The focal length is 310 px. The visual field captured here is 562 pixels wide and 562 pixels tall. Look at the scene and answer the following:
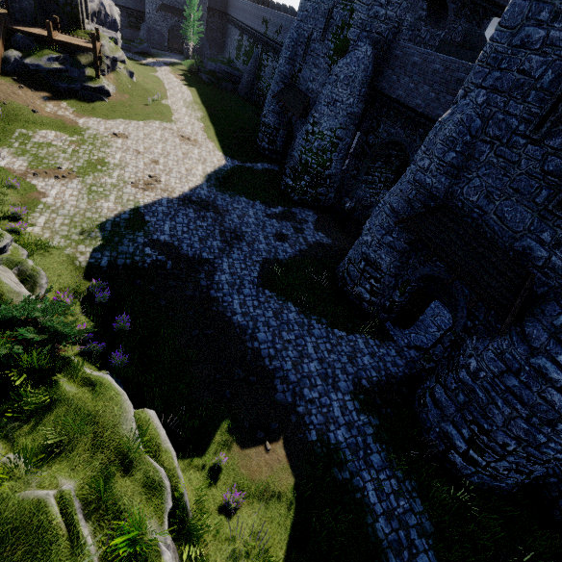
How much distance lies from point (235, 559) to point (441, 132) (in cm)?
1545

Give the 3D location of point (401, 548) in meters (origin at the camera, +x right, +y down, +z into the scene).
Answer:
(3.54, 7.86, 9.04)

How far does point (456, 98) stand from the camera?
12421 millimetres

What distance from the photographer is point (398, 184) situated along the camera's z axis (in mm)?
14325

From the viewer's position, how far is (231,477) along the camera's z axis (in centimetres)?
912

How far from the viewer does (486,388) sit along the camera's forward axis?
10323mm

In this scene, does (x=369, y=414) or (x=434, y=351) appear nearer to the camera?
(x=369, y=414)

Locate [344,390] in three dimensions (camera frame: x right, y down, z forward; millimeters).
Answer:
(2568, 4412, 12401)

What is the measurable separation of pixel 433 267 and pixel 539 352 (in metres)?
5.15

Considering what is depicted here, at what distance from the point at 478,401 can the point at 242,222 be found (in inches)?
596

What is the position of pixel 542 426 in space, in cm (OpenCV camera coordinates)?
(768, 430, 913)

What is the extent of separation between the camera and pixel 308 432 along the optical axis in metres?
10.8

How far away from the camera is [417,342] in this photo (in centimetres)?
1584

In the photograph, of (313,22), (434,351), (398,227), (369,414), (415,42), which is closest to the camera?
(369,414)

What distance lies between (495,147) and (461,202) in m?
2.08

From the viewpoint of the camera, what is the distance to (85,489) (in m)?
5.72

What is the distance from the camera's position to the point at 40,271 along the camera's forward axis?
10.2m

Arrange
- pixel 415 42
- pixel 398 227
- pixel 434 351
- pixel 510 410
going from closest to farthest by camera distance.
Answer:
pixel 510 410 < pixel 434 351 < pixel 398 227 < pixel 415 42

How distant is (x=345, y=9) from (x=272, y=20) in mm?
22840

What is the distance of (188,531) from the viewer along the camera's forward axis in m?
7.19

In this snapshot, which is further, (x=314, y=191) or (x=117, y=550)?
(x=314, y=191)

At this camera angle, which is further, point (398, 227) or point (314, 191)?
point (314, 191)

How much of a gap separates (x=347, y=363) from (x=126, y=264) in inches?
433
